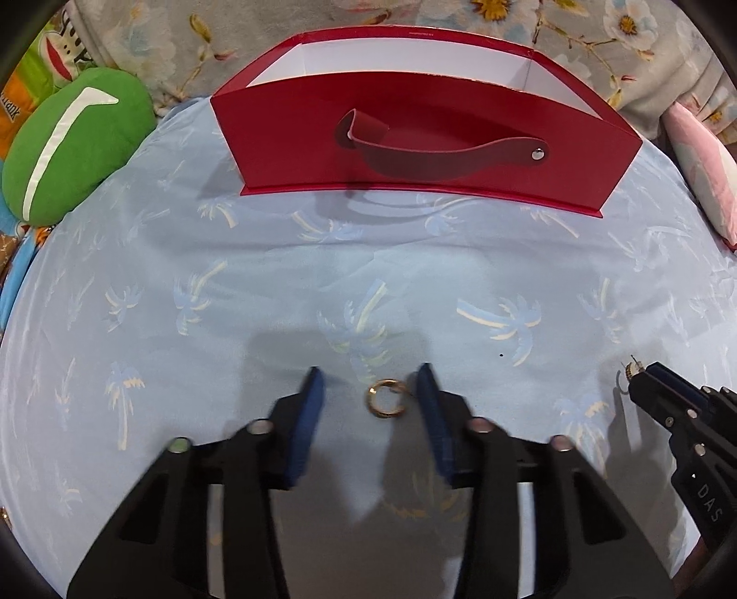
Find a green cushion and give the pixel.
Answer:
(69, 143)

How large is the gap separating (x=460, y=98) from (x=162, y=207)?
0.887 feet

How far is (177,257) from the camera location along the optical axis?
0.17 metres

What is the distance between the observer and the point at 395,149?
13.6 centimetres

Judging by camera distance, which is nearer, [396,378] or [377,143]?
[396,378]

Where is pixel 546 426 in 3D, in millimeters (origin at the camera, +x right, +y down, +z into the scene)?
(87, 62, 108)

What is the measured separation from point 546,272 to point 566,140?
0.325ft

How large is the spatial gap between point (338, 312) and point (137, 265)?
17.8 cm

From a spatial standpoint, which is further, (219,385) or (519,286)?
(519,286)

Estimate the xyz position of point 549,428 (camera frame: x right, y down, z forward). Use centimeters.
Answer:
(8.9, 6.3, 10.8)

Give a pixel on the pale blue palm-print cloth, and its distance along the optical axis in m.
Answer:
(230, 286), 0.158 m

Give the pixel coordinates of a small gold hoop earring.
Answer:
(385, 398)

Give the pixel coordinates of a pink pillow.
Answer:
(704,170)

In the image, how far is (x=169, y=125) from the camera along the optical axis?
1.034ft

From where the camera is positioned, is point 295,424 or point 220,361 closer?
point 295,424

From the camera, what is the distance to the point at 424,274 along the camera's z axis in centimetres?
15.8

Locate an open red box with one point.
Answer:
(414, 138)

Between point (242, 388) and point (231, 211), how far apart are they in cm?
14.3

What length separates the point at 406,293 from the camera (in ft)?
0.50

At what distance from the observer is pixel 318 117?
0.15 metres

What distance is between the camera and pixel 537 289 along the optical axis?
5.95 inches

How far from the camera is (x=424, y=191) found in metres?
0.20
